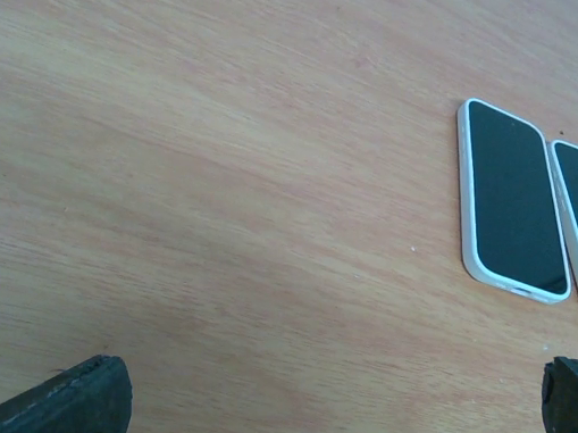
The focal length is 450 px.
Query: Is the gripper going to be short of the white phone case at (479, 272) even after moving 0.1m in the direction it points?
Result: Yes.
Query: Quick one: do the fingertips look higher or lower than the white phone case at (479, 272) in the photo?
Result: Lower.
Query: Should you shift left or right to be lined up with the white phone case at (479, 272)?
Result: right
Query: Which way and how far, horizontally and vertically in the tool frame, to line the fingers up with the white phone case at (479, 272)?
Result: 0.081m to the right and 0.064m down.
